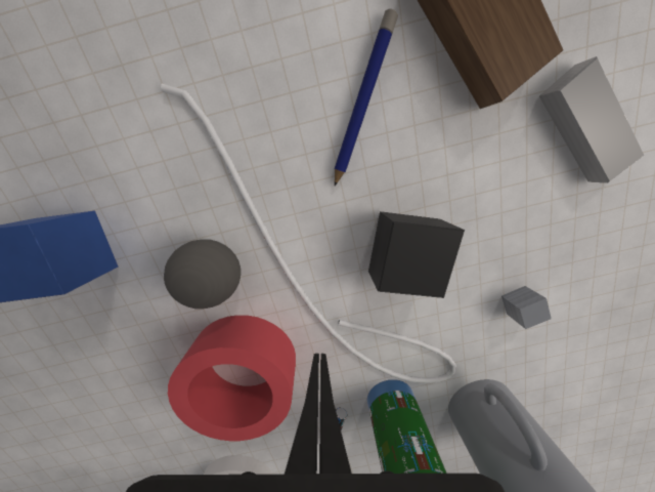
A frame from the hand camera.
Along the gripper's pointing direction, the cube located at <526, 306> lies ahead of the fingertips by 4 in.
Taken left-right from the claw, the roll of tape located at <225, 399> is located 4 in to the left.
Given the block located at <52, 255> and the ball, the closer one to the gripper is the ball.
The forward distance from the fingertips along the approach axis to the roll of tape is 4 in.
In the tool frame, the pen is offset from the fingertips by 1 in to the right, 6 in up and 4 in forward.
